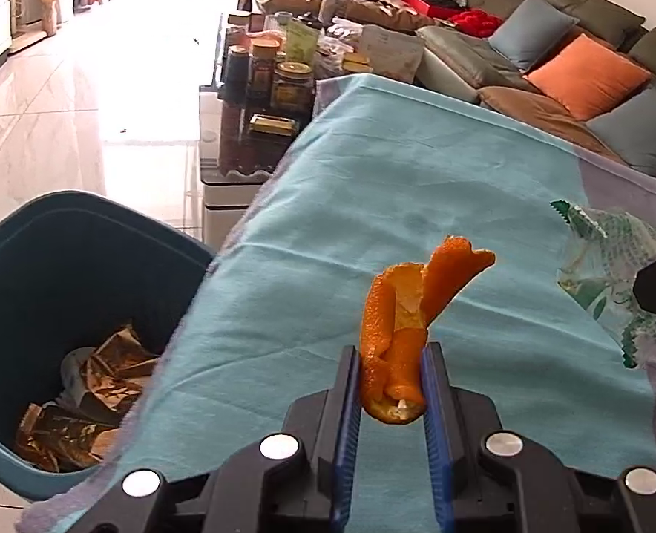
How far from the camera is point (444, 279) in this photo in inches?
5.16

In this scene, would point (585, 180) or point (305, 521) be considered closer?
point (305, 521)

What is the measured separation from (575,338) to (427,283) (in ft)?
0.420

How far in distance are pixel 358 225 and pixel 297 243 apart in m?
0.038

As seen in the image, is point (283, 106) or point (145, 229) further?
point (283, 106)

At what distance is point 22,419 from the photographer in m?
0.274

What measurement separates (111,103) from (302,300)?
197.2 cm

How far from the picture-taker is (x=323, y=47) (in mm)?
1027

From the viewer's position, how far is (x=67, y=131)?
5.102ft

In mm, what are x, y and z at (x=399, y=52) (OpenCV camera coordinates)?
(163, -519, 1015)

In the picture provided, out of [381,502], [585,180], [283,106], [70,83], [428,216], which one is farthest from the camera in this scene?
[70,83]

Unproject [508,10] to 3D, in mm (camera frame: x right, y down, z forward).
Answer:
(997, -1472, 2169)

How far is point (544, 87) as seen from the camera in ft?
5.642

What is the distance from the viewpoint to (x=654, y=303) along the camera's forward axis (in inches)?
5.03

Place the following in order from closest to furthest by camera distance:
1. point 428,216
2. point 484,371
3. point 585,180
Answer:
1. point 484,371
2. point 428,216
3. point 585,180

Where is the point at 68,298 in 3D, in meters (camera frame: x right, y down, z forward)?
(-0.200, 0.027, 0.309)

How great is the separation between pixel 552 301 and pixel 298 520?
0.208m

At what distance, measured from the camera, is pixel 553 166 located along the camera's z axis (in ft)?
1.138

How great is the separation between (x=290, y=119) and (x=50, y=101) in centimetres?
149.7

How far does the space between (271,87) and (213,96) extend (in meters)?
0.146

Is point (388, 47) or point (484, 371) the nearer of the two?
point (484, 371)

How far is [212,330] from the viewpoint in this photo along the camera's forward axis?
175mm

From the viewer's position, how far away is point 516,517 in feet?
0.189
